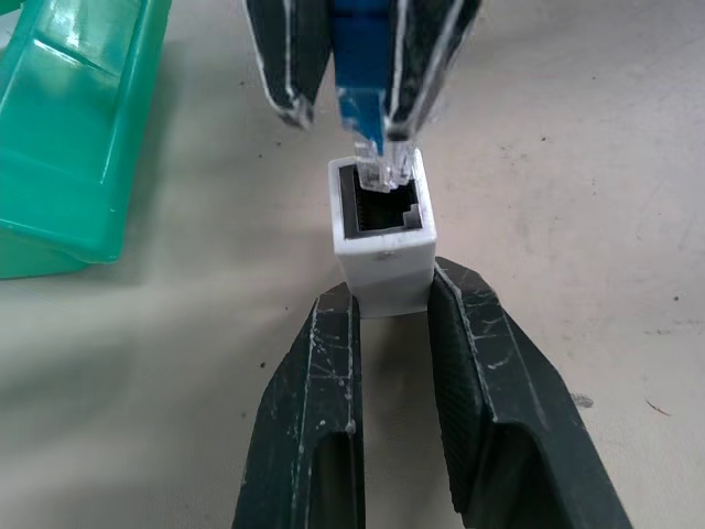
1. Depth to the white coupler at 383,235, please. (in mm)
Approx. 77 mm
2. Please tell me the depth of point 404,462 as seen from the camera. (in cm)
Approx. 8 cm
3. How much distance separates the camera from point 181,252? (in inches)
Approx. 4 in
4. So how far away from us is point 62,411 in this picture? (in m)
Approx. 0.10 m
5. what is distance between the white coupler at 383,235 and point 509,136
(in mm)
Approx. 59 mm
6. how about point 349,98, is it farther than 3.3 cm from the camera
Yes
